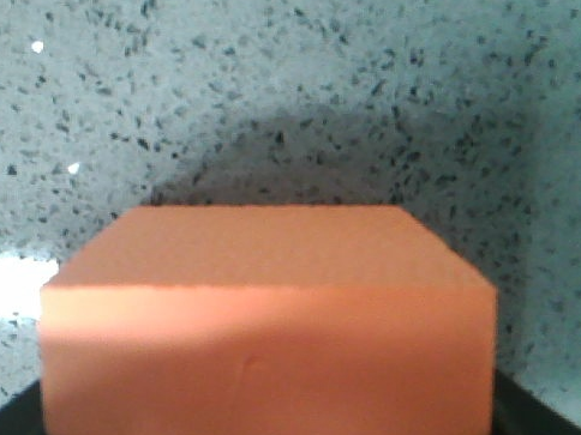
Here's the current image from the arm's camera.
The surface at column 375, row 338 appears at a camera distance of 7.7 centimeters.
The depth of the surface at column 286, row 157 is 13.3 centimeters.
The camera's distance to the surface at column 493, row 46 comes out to 13.1 centimeters.
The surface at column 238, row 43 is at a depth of 12.8 centimeters.
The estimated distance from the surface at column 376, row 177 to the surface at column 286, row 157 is 2.1 centimeters.
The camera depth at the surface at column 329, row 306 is 7.6 centimeters.
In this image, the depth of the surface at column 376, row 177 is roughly 13.5 centimeters.
